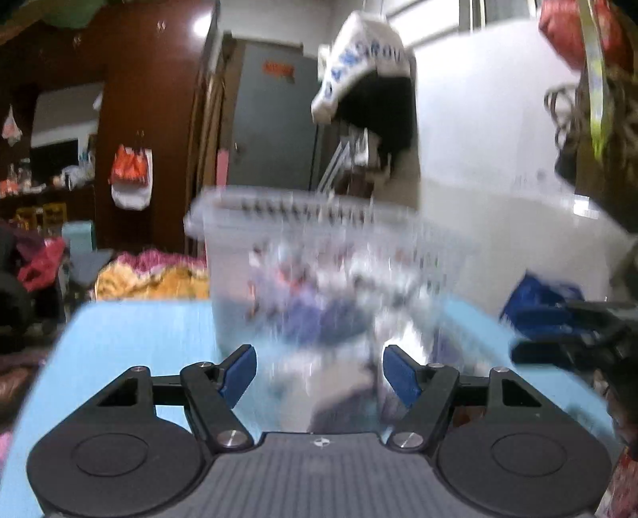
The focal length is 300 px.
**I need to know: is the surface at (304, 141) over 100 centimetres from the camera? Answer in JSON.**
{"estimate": true}

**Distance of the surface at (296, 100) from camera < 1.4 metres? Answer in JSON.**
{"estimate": false}

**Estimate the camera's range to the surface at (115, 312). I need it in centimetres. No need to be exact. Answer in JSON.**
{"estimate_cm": 28}

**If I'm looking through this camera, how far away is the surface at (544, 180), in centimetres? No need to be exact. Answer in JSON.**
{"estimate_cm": 63}

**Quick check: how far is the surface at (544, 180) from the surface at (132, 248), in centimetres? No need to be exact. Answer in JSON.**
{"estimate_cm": 250}

